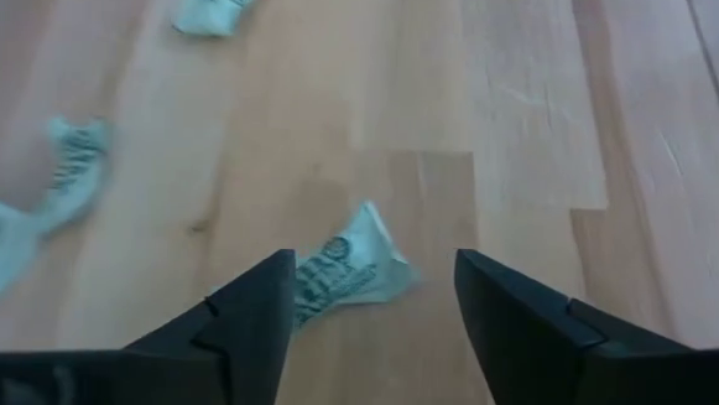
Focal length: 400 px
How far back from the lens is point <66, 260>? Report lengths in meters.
About 0.131m.
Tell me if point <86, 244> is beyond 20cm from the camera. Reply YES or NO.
NO
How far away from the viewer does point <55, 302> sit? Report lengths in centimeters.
The depth is 12.6cm.
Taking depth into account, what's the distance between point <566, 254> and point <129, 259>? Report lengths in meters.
My estimate is 0.140m.
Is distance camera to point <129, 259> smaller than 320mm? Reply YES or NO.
YES
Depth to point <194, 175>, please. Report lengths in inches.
It's roughly 5.5in from the lens.
